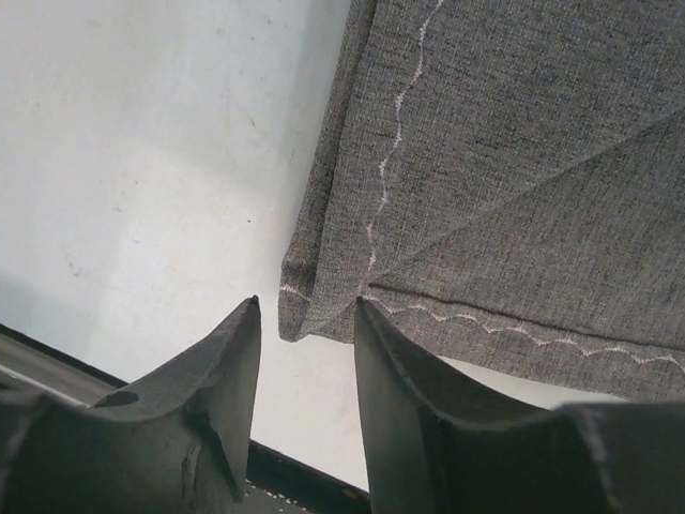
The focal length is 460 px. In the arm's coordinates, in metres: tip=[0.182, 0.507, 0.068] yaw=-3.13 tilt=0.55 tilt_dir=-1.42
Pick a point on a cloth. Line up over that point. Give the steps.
Cloth: at (532, 206)
Spot straight below the gripper: (314, 268)
Offset right in the image ≈ 0.086 m
Offset up in the image ≈ 0.023 m
Image right, in the arm's axes = (cos(yaw), sin(yaw)) = (cos(-3.13), sin(-3.13)) = (-1.000, -0.012)
Image up, in the arm's axes = (-sin(yaw), cos(yaw)) = (0.012, -1.000)
Move = offset right × image right + offset up × image up = 0.086 × (-1.000, -0.012) + 0.023 × (0.012, -1.000) = (-0.086, -0.024) m
Goal = tip + move = (0.182, 0.507) + (-0.086, -0.024) = (0.096, 0.483) m
Distance to move = √((-0.086)² + (-0.024)²) = 0.089 m
Lined up before moving (within 0.02 m)? 0.089 ≥ 0.02, so no
